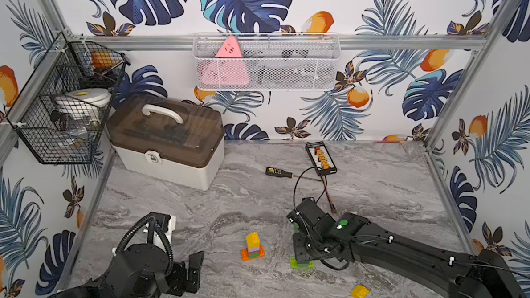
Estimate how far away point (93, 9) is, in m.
0.886
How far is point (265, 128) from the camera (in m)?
1.226
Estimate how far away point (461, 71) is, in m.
1.037
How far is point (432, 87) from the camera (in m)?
1.086
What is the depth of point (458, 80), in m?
1.055
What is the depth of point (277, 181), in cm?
111.7
